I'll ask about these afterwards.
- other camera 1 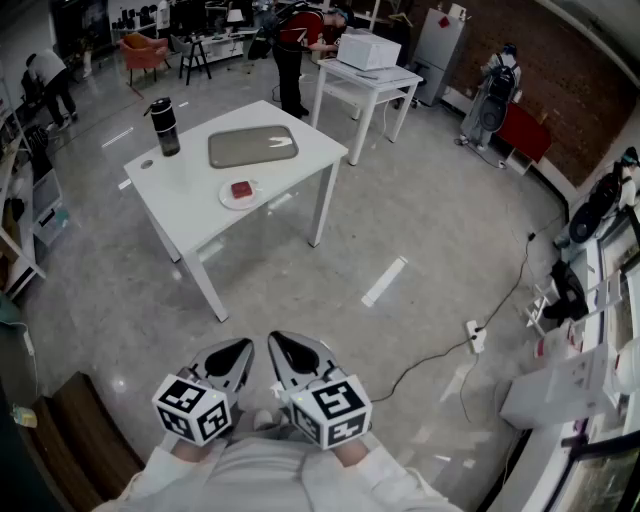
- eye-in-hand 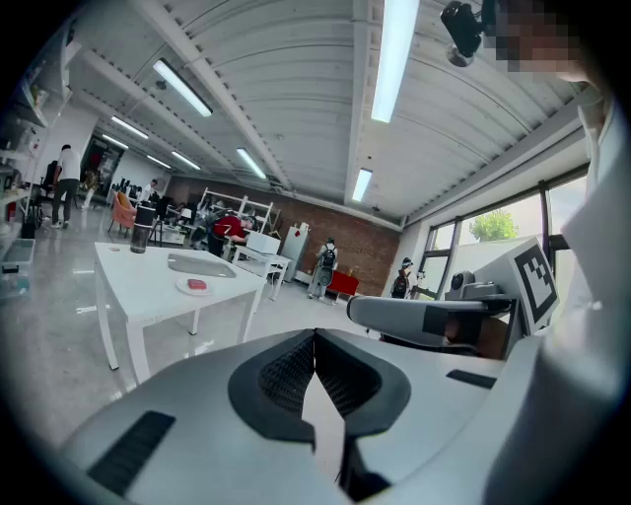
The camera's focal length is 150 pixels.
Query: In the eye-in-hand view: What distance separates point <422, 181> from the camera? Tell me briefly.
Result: Around 2.21 m.
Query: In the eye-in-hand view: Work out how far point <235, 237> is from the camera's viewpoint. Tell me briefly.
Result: Depth: 2.11 m.
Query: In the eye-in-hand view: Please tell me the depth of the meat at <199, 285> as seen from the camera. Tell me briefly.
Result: Roughly 0.48 m from the viewpoint.
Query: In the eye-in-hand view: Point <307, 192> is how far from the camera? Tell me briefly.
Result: Approximately 4.66 m.
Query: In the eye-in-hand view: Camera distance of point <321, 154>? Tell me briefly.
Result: 2.59 m, roughly.
